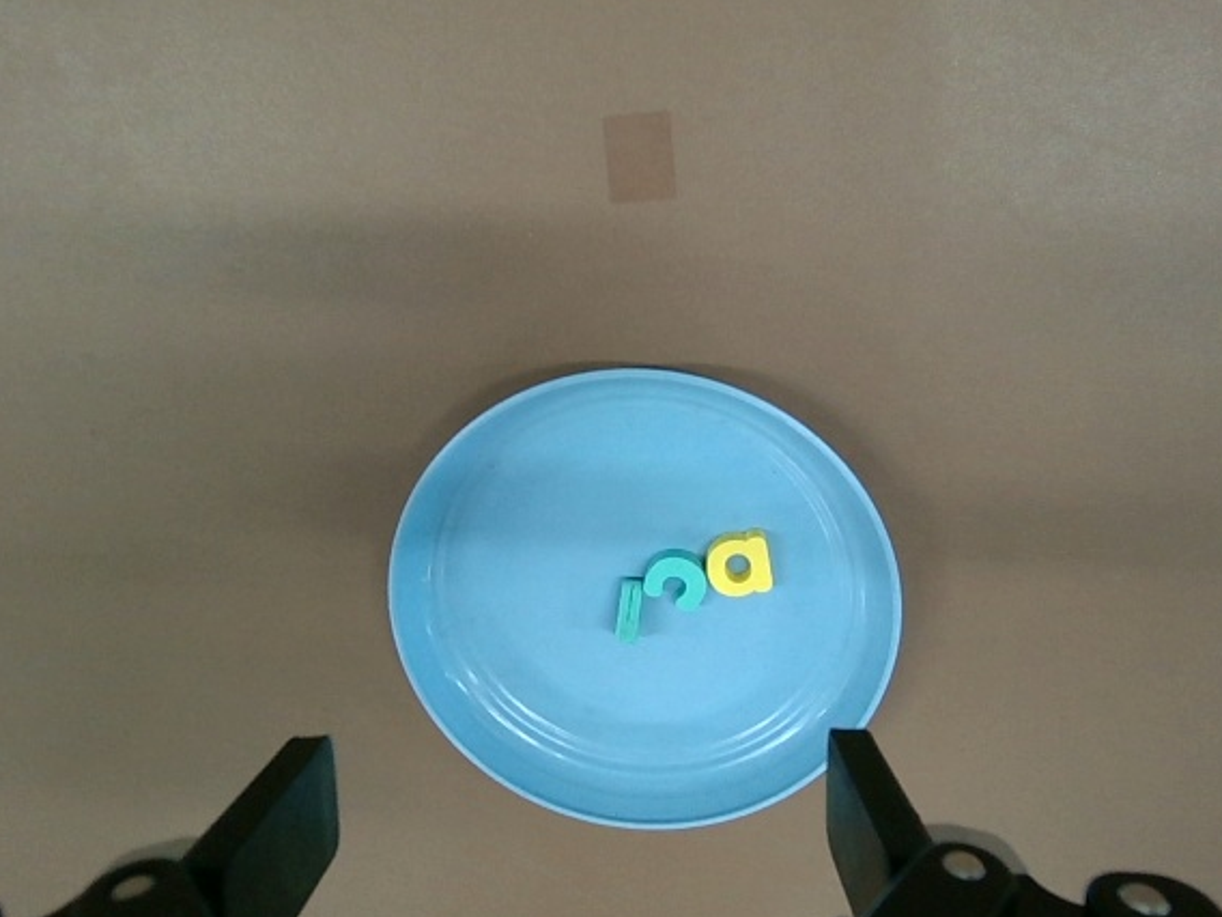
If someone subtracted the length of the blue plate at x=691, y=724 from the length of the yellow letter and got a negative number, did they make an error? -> no
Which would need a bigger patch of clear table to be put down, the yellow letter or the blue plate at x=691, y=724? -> the blue plate
